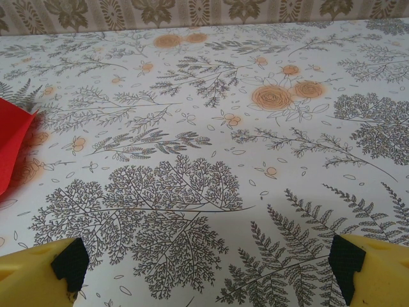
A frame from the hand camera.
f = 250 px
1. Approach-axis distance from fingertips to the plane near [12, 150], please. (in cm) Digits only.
13
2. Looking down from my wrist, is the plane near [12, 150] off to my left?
yep
